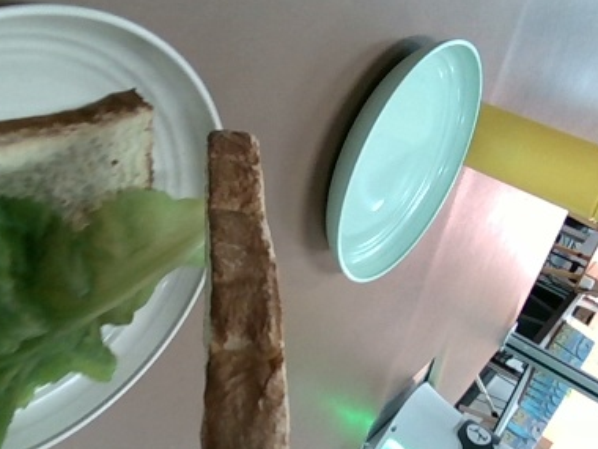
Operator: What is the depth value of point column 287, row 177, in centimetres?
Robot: Around 39.7 cm.
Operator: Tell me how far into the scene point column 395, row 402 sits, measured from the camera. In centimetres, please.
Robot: Roughly 90.1 cm from the viewpoint.
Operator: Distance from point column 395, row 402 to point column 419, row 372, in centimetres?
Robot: My estimate is 6.7 cm.
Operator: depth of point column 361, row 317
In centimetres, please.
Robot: It's 61.8 cm away.
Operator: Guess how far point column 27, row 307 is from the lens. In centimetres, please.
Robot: It's about 22.5 cm away.
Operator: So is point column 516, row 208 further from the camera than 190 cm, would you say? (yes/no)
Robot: No.
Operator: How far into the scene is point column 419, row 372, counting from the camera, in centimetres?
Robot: Roughly 93.8 cm from the viewpoint.
